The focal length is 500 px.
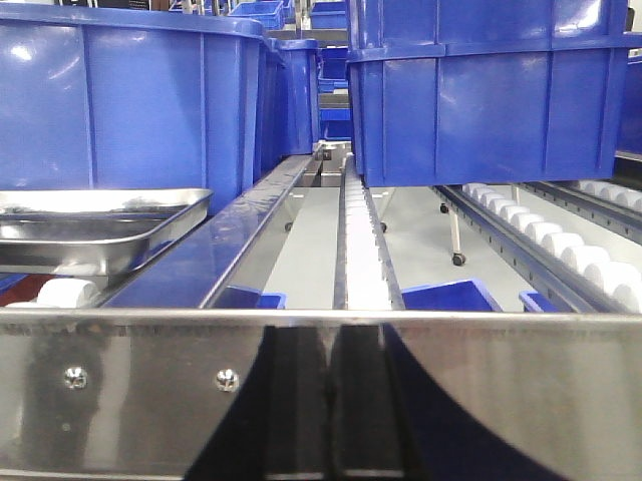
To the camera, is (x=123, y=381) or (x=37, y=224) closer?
(x=123, y=381)

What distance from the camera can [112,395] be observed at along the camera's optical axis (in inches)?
6.46

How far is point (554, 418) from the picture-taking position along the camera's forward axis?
0.16m

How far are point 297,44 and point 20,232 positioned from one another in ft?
1.99

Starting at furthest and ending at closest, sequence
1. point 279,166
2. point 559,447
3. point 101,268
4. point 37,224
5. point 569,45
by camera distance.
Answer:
point 279,166, point 569,45, point 37,224, point 101,268, point 559,447

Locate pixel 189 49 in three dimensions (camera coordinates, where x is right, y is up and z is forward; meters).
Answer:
(-0.116, 0.154, 0.435)

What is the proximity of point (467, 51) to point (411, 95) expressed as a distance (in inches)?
3.19

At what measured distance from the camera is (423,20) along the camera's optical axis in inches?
23.63

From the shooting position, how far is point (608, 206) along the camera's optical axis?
601 millimetres

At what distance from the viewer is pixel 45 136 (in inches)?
17.28

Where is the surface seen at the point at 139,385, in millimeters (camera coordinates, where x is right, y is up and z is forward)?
(-61, -54, 167)

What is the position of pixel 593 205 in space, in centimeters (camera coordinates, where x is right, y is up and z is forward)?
(34.6, 2.4, 63.7)

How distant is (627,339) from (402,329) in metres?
0.08

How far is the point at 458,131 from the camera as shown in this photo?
0.63m

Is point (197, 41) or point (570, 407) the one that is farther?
point (197, 41)

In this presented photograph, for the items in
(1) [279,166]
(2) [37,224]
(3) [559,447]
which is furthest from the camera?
(1) [279,166]

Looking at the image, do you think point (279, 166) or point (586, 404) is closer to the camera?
point (586, 404)

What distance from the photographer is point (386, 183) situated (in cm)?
66.0

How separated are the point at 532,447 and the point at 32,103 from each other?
17.87 inches

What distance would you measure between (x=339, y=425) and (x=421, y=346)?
0.340 feet

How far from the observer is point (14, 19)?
398 millimetres

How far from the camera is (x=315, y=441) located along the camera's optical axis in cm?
7.4

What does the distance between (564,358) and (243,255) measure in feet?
0.58
